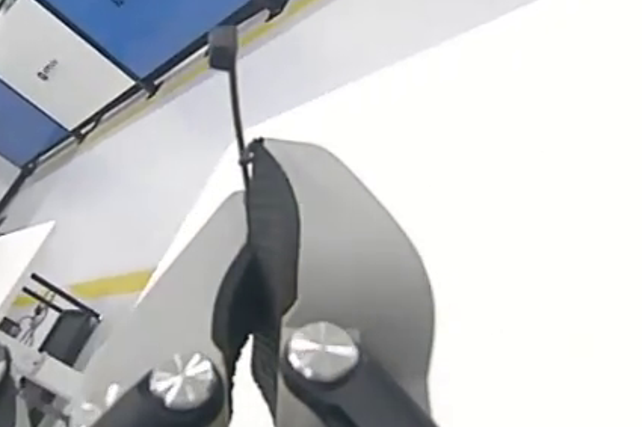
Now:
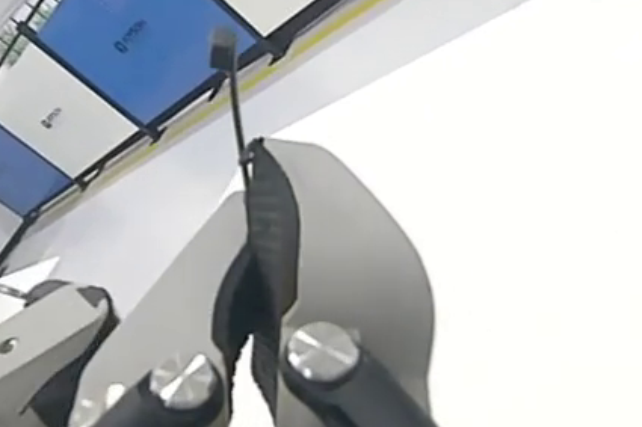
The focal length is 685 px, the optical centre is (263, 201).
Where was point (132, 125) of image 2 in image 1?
[128, 79]
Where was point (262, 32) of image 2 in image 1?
out of view
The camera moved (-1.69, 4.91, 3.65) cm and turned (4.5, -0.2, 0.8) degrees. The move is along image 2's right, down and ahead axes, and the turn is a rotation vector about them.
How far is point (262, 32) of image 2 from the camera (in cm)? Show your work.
Match in image 1: out of view, so can't triangulate
Estimated depth ≈ 333.5 cm
